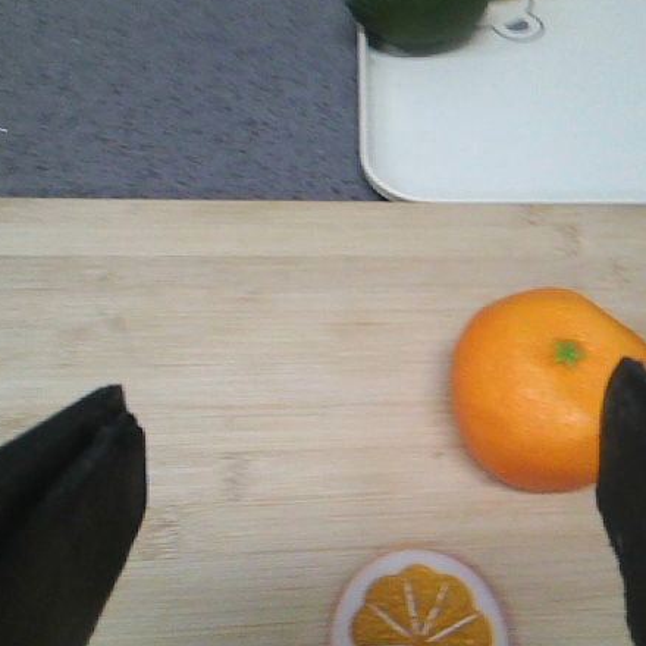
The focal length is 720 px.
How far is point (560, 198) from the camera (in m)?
0.384
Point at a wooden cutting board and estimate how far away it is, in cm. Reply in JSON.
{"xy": [276, 336], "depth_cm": 30.4}
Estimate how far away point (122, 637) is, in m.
0.234
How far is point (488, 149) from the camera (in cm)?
40.4
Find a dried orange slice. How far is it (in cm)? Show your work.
Pixel: (416, 611)
Edge pixels: (336, 610), (499, 610)
Apparent span = 499 - 336 = 163 px
True span ≈ 5.5 cm
Distance = focal length × true span / apparent span = 720 × 5.5 / 163 = 24.3 cm
